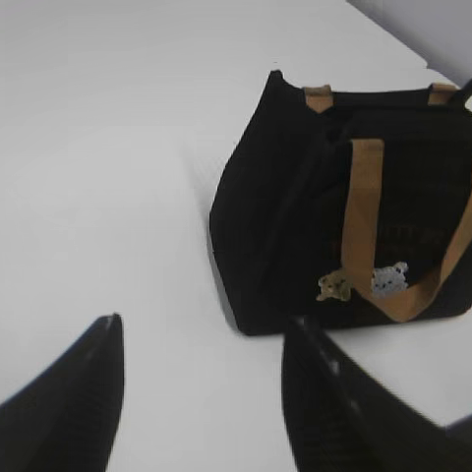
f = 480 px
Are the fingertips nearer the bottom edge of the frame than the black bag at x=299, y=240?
yes
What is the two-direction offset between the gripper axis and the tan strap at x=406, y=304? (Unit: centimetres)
17.4 cm to the right and 13.6 cm down
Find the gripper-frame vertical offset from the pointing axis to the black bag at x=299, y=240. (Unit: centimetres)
7.1 cm down
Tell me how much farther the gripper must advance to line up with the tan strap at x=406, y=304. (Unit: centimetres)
~26.0 cm
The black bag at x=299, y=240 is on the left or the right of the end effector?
right
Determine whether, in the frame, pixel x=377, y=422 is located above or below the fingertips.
below
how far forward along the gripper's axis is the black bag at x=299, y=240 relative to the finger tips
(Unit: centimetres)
~24.4 cm
